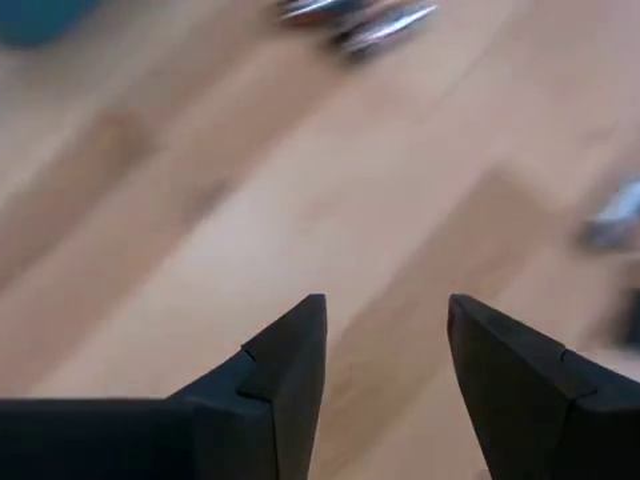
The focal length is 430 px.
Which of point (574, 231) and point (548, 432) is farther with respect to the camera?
point (574, 231)

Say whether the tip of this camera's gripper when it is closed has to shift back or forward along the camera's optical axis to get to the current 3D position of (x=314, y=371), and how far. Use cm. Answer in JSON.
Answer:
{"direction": "back", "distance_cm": 2.2}

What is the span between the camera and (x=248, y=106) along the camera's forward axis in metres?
0.227

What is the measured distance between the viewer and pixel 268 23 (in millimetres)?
235

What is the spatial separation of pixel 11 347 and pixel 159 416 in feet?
0.712

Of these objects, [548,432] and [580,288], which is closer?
[548,432]

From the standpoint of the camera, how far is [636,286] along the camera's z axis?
21.1 cm

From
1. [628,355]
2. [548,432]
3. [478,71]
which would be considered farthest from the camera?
[478,71]

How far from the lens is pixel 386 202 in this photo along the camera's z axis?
219 mm

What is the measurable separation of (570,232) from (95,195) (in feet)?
0.791

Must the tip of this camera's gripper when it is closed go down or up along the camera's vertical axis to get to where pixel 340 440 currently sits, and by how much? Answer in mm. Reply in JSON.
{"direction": "down", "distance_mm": 73}

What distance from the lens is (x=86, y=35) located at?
23.3cm

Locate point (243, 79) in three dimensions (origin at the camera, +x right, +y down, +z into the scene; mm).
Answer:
(-40, -84, 230)

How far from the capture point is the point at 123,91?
8.98 inches

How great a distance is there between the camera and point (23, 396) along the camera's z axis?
203 millimetres

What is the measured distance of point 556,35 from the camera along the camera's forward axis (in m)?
0.235

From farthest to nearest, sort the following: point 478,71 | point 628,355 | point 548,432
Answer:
point 478,71 → point 628,355 → point 548,432

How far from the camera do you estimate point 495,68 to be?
232 mm

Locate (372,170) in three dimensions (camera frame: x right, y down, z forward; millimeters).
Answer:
(28, -36, 222)

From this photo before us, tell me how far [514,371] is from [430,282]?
0.473ft

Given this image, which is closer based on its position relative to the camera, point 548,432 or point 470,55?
point 548,432

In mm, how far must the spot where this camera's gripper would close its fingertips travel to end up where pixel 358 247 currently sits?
108

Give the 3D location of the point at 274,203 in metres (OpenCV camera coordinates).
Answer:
(-0.022, -0.018, 0.219)

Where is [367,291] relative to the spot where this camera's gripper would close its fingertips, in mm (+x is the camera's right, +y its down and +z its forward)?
(7, 5, 103)

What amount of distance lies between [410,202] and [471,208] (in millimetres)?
32

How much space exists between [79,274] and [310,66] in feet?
0.511

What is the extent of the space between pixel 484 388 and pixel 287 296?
0.142 metres
